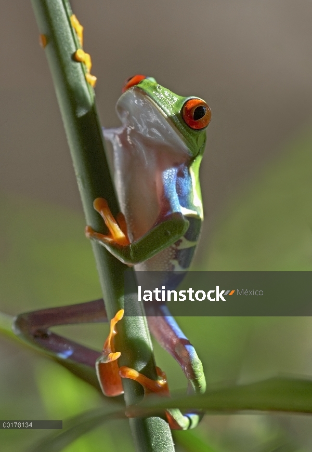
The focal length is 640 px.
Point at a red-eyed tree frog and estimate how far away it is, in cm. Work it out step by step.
Pixel: (142, 230)
Opposite edges: (111, 396), (167, 90)
Apparent span = √((167 − 111)² + (396 − 90)²) = 311 px
Actual span ≈ 7.0 cm
Distance = focal length × actual span ÷ apparent span = 640 × 7.0 ÷ 311 = 14.4 cm
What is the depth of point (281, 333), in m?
0.165
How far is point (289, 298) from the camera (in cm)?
15.2
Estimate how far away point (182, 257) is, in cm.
15.2
